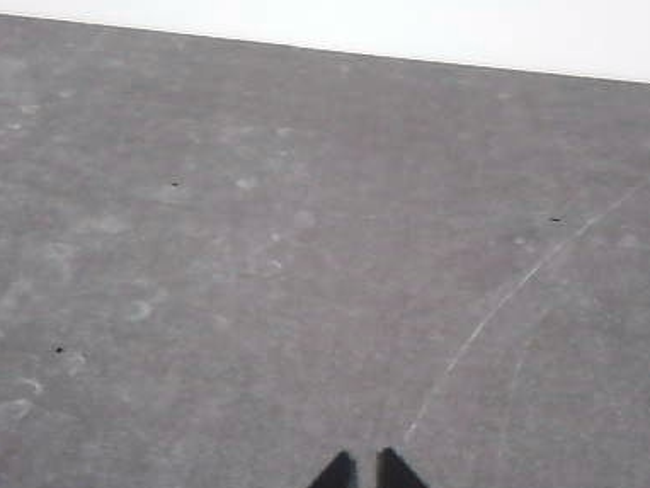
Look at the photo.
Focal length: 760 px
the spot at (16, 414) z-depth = 285 mm
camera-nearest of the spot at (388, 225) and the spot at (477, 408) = the spot at (477, 408)
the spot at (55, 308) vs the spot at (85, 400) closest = the spot at (85, 400)
